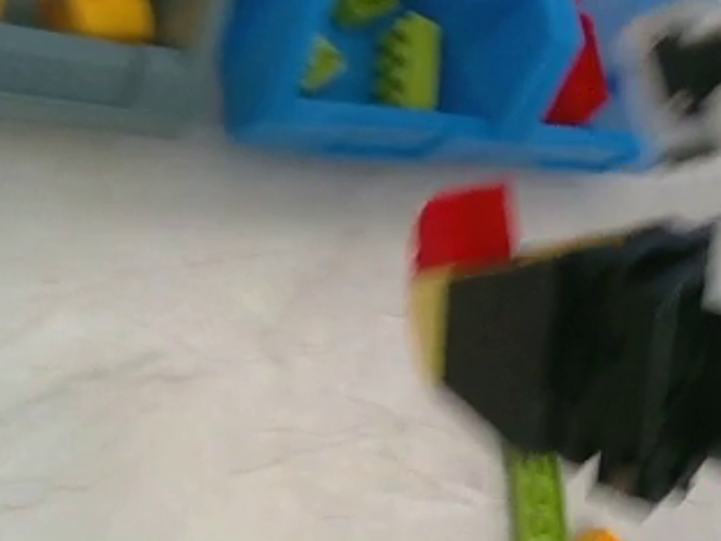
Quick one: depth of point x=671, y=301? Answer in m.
It's about 0.202 metres away.

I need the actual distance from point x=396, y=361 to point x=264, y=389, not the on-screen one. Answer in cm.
That's roughly 7.9 centimetres.

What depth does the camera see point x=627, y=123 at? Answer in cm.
Point x=627, y=123 sits about 59.1 centimetres away.

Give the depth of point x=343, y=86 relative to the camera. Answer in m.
Somewhere near 0.512 metres.

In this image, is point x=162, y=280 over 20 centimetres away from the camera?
yep

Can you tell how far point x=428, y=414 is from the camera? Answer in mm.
Estimated at 485 millimetres.

